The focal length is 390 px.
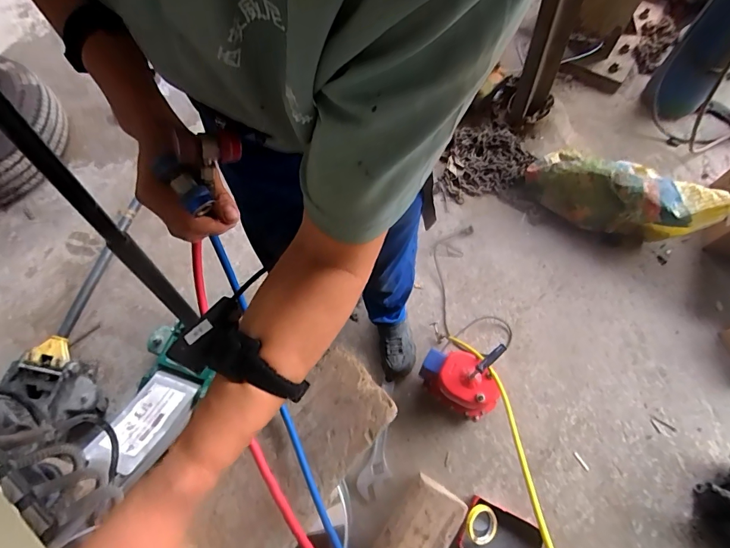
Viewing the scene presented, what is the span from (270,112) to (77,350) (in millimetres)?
1300

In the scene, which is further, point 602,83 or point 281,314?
point 602,83

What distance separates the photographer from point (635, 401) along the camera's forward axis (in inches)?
44.80

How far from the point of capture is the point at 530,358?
1236mm

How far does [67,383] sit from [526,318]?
54.36 inches

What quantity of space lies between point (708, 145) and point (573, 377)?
2.955ft

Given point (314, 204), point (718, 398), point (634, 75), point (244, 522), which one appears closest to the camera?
point (314, 204)

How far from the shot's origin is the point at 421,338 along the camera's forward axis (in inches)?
48.87

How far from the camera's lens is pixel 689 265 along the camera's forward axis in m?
1.25

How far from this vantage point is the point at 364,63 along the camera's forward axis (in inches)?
7.78

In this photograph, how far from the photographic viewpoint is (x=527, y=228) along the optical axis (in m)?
1.42

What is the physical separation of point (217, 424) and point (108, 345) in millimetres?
1218

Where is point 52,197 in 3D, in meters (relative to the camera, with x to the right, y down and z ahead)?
(-1.115, -0.267, 1.461)

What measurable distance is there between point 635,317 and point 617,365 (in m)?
0.17

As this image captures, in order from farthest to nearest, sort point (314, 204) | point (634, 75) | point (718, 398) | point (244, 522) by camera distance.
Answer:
point (634, 75) > point (718, 398) > point (244, 522) > point (314, 204)

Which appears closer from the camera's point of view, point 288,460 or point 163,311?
point 288,460

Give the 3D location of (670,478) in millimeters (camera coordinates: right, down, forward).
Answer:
(882, 589, 1072)

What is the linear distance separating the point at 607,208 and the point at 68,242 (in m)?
1.81

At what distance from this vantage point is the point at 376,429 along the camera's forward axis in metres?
0.66

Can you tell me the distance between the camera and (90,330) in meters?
1.28

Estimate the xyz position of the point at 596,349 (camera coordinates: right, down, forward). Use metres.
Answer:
(0.764, 0.250, 1.261)

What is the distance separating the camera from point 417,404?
1171mm

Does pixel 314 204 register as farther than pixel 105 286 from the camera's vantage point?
No
